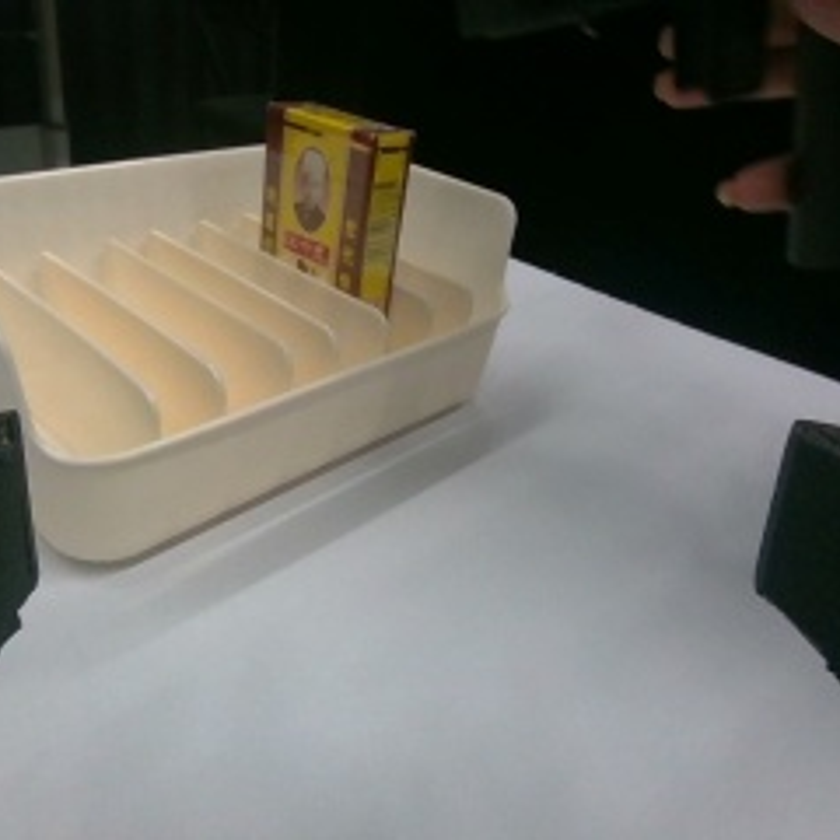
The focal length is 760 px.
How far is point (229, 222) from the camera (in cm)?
37.9
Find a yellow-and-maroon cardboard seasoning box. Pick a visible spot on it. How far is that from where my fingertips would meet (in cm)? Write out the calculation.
Where the fingertips would meet: at (390, 471), depth: about 11.4 cm
Yellow-and-maroon cardboard seasoning box: at (337, 155), depth: about 29.0 cm
Ahead = object depth - fingertip depth = 29.0 - 11.4 = 17.6 cm
Right of the fingertips: about -0.5 cm
Down from the fingertips: about -10.9 cm
Distance = sqrt(ahead^2 + right^2 + down^2) = sqrt(17.6^2 + (-0.5)^2 + (-10.9)^2) = 20.7 cm
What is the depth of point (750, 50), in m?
0.225
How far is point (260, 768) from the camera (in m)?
0.198
